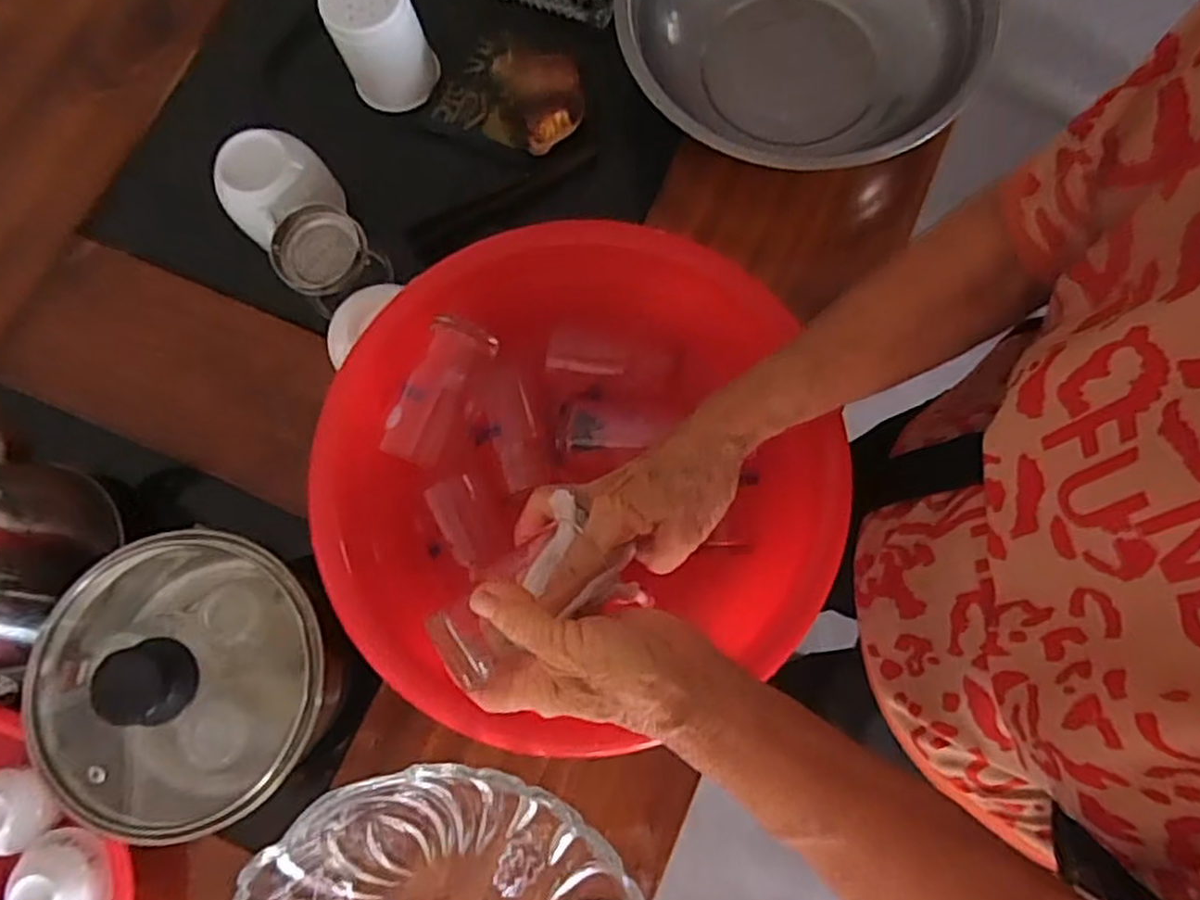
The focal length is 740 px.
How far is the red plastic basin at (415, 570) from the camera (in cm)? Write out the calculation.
Endpoints: (308, 488), (851, 488)
True size ~ 34.5 cm
Size in pixels = 851 - 308 = 543 px
Depth = focal length * true size / size in pixels = 740 * 34.5 / 543 = 47.0 cm
